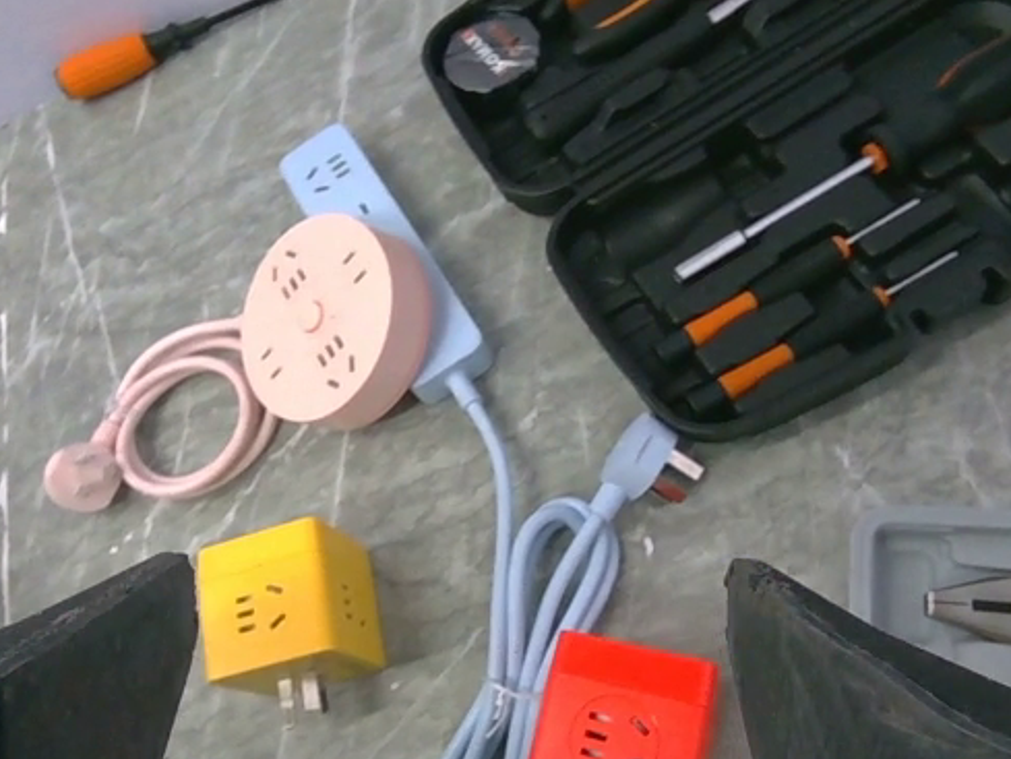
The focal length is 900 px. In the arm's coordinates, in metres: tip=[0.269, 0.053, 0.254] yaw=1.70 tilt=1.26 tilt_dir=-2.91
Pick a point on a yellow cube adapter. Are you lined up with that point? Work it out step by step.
Yellow cube adapter: pixel (288, 580)
Where the gripper would land if lowered vertically: (640, 702)
Error right in the image ≈ -0.141 m
Error up in the image ≈ 0.054 m
Image right, in the arm's axes = (cos(yaw), sin(yaw)) = (cos(1.70), sin(1.70)) = (-0.129, 0.992)
Image up, in the arm's axes = (-sin(yaw), cos(yaw)) = (-0.992, -0.129)
Move = error right × image right + error up × image up = -0.141 × (-0.129, 0.992) + 0.054 × (-0.992, -0.129) = (-0.035, -0.147) m
New position = tip + move = (0.269, 0.053) + (-0.035, -0.147) = (0.234, -0.094) m
Length of the move = √((-0.035)² + (-0.147)²) = 0.151 m
Lined up (within 0.02 m)? 0.151 ≥ 0.02, so no
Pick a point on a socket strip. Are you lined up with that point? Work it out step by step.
Socket strip: pixel (329, 176)
Where the gripper would land if lowered vertically: (640, 702)
Error right in the image ≈ -0.154 m
Error up in the image ≈ 0.283 m
Image right, in the arm's axes = (cos(yaw), sin(yaw)) = (cos(1.70), sin(1.70)) = (-0.129, 0.992)
Image up, in the arm's axes = (-sin(yaw), cos(yaw)) = (-0.992, -0.129)
Move = error right × image right + error up × image up = -0.154 × (-0.129, 0.992) + 0.283 × (-0.992, -0.129) = (-0.261, -0.189) m
New position = tip + move = (0.269, 0.053) + (-0.261, -0.189) = (0.008, -0.136) m
Length of the move = √((-0.261)² + (-0.189)²) = 0.322 m
Lined up (within 0.02 m)? 0.322 ≥ 0.02, so no
